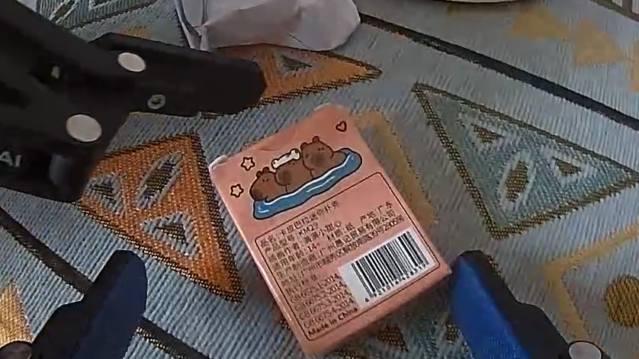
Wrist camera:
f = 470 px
Width across the pink card box near (x=326, y=225), please. (in millimetres) Roughly is fine. Number only.
40
Need depth of the pink card box near (x=326, y=225) from the camera. (in millimetres) Roughly is fine. Number only.
113
